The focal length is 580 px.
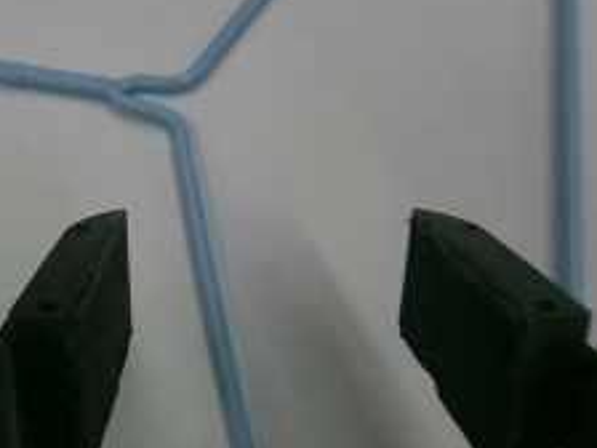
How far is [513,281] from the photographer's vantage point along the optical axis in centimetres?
8.0

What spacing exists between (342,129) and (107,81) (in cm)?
6.3

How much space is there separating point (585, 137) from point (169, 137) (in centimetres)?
10.6

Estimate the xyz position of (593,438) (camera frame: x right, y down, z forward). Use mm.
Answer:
(33, 25, 71)

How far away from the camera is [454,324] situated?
87 mm

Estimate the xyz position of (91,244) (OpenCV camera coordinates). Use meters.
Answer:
(-0.031, 0.003, 0.083)

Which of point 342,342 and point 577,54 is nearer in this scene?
point 342,342

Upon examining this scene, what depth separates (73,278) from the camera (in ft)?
0.241

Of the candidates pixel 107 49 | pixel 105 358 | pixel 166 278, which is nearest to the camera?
pixel 105 358

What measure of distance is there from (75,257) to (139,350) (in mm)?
52

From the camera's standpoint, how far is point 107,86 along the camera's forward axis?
14.7cm

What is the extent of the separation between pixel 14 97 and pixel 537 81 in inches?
5.46

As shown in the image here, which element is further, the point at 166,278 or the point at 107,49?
the point at 107,49

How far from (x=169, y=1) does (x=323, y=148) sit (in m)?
0.062

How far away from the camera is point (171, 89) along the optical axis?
149 mm

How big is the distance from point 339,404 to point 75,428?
0.070m

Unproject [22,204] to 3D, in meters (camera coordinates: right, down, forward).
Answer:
(-0.067, -0.005, 0.134)

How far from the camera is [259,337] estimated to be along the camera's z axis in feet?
0.426

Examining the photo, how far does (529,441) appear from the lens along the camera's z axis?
0.077 meters

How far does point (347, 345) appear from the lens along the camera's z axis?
132 mm

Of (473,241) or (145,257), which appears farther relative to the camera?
(145,257)

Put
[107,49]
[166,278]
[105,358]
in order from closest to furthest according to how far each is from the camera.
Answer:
1. [105,358]
2. [166,278]
3. [107,49]

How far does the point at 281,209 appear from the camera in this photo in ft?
0.464
